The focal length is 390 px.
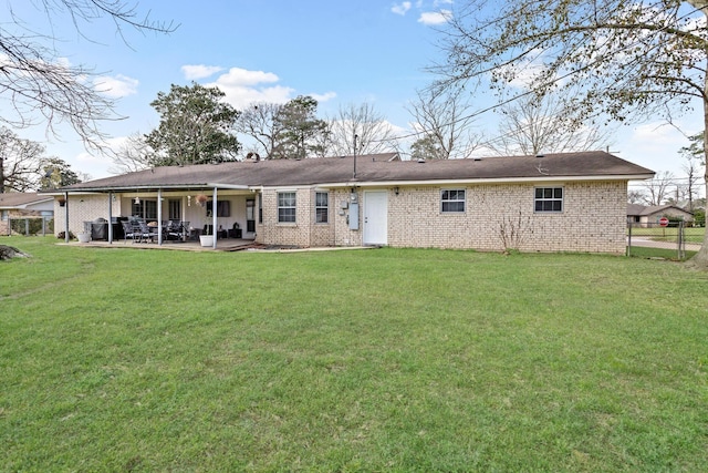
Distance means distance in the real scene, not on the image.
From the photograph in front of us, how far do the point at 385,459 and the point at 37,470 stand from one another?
203cm

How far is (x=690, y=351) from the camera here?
4.04m

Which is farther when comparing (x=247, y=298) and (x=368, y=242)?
(x=368, y=242)

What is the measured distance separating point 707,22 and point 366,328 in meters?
10.1

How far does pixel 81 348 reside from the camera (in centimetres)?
400

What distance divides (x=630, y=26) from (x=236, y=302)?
346 inches

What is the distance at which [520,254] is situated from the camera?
12242 mm

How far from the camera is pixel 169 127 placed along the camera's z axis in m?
31.7

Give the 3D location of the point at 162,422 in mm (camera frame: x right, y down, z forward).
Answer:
(-1341, 1299, 2721)

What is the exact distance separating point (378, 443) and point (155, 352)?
260 centimetres

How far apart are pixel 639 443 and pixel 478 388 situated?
109cm

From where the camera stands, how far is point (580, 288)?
275 inches

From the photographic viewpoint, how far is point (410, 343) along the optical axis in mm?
4211

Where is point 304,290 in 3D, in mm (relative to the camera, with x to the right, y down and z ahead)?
(-840, 925, 6645)

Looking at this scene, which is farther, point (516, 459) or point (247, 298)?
point (247, 298)

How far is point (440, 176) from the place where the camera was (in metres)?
13.5

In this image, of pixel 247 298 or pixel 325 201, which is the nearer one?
pixel 247 298

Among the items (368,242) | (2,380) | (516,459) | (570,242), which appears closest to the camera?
(516,459)

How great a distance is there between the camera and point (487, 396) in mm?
3107

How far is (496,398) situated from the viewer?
10.1 ft

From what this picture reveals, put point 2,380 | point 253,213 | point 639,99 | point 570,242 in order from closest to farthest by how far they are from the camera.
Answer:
point 2,380 < point 639,99 < point 570,242 < point 253,213

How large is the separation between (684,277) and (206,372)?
9.18 meters

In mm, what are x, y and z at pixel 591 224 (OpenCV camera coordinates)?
(7433, -381, 12195)
